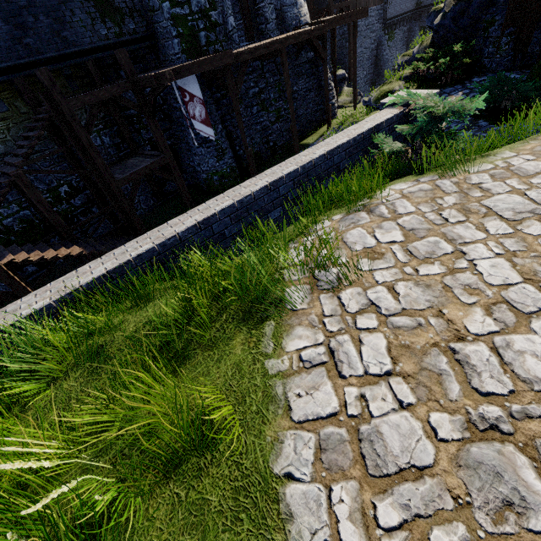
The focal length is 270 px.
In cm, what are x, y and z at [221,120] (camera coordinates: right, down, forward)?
(-277, -841, 1516)

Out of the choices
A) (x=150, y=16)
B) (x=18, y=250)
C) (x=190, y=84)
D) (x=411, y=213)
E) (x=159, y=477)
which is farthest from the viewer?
(x=150, y=16)

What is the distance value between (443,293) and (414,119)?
5933mm

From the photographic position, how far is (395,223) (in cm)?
320

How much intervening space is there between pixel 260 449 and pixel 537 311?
2.27 meters

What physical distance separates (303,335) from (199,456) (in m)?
1.15

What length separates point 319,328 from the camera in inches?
92.4

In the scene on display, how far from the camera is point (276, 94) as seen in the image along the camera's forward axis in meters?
17.5

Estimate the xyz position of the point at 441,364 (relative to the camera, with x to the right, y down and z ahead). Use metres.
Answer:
(1.21, 0.67, 1.91)

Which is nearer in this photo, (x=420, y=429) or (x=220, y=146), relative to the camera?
(x=420, y=429)

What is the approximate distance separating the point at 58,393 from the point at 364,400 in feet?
8.76

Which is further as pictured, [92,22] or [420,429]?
[92,22]

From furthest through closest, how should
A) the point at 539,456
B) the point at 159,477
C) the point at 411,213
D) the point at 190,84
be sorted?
the point at 190,84 → the point at 411,213 → the point at 159,477 → the point at 539,456

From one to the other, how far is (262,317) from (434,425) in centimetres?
150

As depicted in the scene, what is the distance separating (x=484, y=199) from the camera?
3180 mm

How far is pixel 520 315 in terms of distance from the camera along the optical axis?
6.73 ft

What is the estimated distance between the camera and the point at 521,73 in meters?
11.0

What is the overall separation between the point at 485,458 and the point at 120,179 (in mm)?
13791

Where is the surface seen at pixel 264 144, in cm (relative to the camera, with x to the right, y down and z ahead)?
(-41, -820, 1756)

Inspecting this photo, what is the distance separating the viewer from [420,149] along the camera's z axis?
16.6ft

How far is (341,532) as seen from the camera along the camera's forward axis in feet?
4.65

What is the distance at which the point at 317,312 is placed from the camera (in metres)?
2.48

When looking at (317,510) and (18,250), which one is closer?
(317,510)
